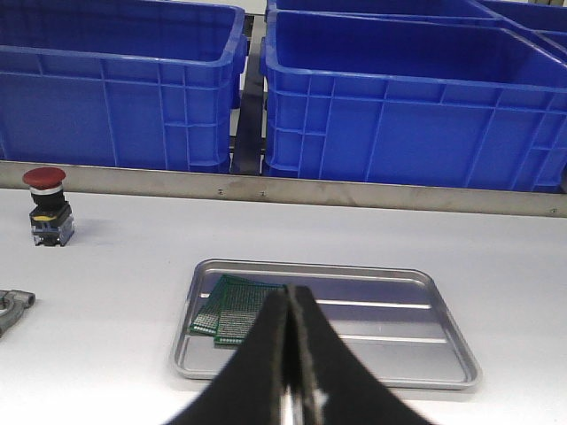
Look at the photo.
Between the spot at [185, 115] and the grey metal tray at pixel [381, 340], which is further from where the shot was taken?
a. the spot at [185, 115]
b. the grey metal tray at pixel [381, 340]
a. the spot at [185, 115]
What distance separates the spot at [471, 62] from the grey metal tray at pixel [381, 340]?
a. 16.0 centimeters
b. 8.1 centimeters
c. 62.7 centimeters
d. 31.7 centimeters
c. 62.7 centimeters
From where this photo was taken, how far away is the spot at [237, 109]?
a. 36.2 centimeters
b. 77.1 centimeters
b. 77.1 centimeters
what is distance of the spot at [135, 390] to the camera
a. 136.7 centimeters
b. 65.4 centimeters
c. 14.9 centimeters
d. 31.2 centimeters
d. 31.2 centimeters
Camera-wise, the spot at [140, 359] or the spot at [363, 117], which is closer?
a. the spot at [363, 117]
b. the spot at [140, 359]
b. the spot at [140, 359]
So how far away from us is the spot at [471, 62] in this picture?
a. 143.4 centimeters
b. 457.0 centimeters
c. 256.0 centimeters
d. 80.3 centimeters
d. 80.3 centimeters
Tell me the distance from the viewpoint to the spot at [184, 14].
a. 24.3 centimeters
b. 75.3 centimeters
c. 13.8 centimeters
d. 42.8 centimeters
b. 75.3 centimeters
